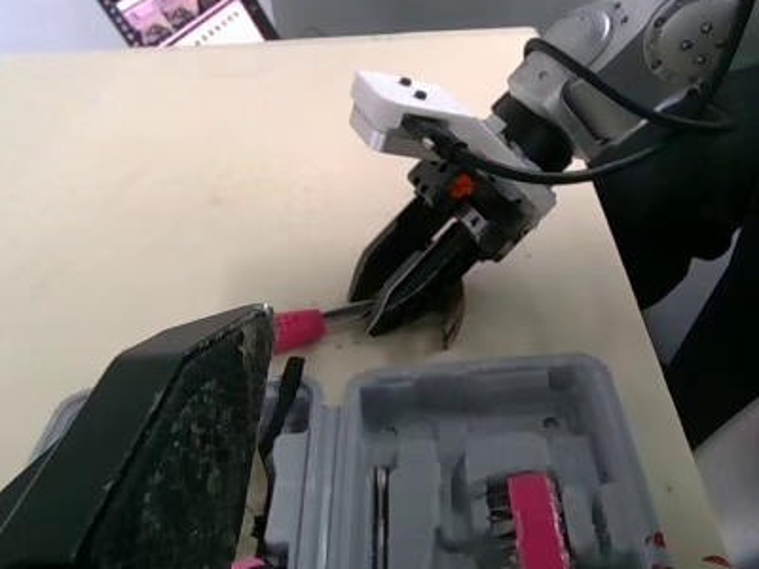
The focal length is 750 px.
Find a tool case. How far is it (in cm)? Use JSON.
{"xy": [452, 429], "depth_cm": 31.7}
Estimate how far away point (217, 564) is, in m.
0.079
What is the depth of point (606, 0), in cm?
35.4
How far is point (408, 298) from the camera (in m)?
0.373
